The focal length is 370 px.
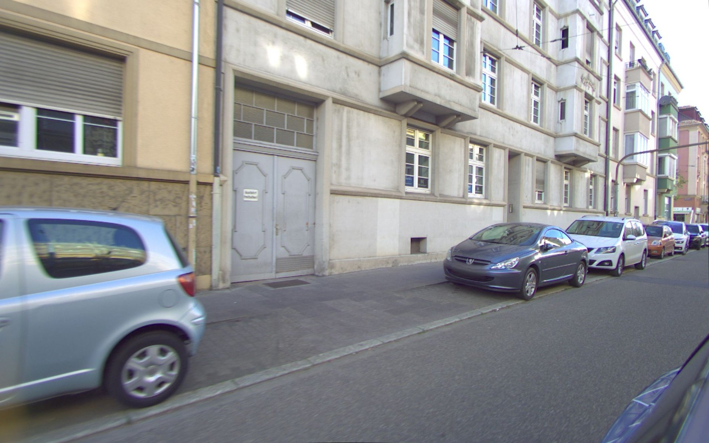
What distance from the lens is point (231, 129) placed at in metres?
6.94

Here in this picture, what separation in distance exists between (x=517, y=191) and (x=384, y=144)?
806cm

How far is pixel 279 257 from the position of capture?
809 centimetres

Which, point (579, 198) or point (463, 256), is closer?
point (463, 256)

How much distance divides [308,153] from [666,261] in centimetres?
1507

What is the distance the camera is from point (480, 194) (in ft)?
43.3

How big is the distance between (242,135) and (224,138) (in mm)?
640

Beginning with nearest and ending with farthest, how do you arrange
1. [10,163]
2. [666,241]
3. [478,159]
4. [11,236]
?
[11,236]
[10,163]
[478,159]
[666,241]

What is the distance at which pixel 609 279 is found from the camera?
31.5 ft

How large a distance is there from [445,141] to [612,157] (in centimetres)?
1716

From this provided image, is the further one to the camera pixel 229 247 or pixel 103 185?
pixel 229 247

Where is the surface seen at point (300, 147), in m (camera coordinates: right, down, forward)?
(-1.13, -1.51, 8.30)

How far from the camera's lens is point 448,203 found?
11.6 m

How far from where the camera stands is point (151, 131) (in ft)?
20.1

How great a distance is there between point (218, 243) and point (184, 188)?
3.71 feet

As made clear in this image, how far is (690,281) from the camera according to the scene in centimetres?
925

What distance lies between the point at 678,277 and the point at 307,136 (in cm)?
1066

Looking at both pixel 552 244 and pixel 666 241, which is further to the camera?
pixel 666 241

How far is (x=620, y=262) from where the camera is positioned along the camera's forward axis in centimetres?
1049

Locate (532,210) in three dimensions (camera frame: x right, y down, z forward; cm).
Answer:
(776, -28, 1558)

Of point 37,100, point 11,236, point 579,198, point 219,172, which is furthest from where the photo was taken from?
point 579,198

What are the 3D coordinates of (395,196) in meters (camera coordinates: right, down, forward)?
(1.26, -0.55, 10.06)

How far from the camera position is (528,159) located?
15.3 m
